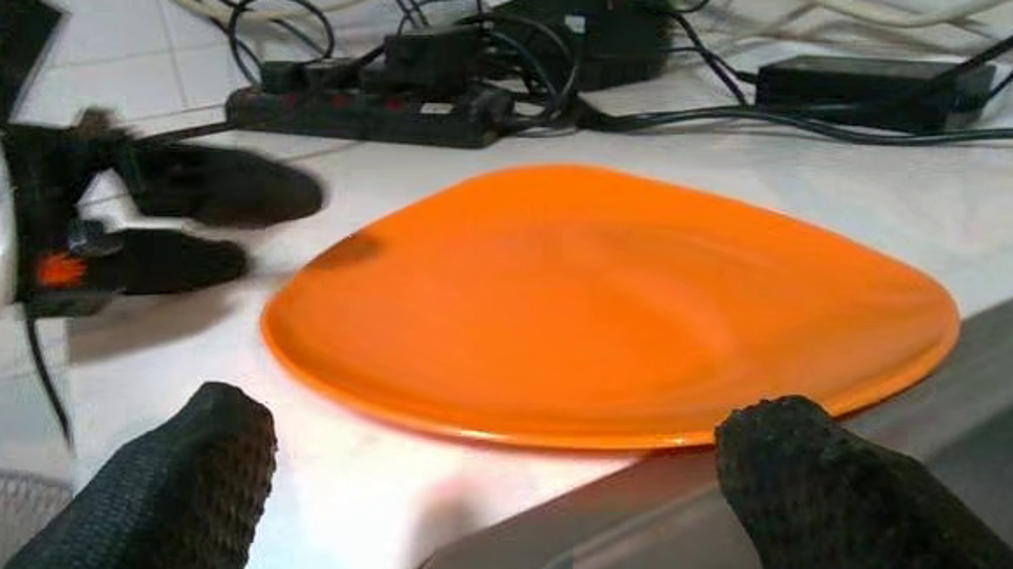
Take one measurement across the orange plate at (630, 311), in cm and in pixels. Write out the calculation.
Physical size ~ 23.0 cm
Edge pixels: (288, 284), (956, 338)
Size in the image = sqrt((956 - 288)**2 + (338 - 284)**2) = 670 px
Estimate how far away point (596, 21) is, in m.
0.593
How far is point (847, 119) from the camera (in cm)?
46.2
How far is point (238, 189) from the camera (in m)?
0.254
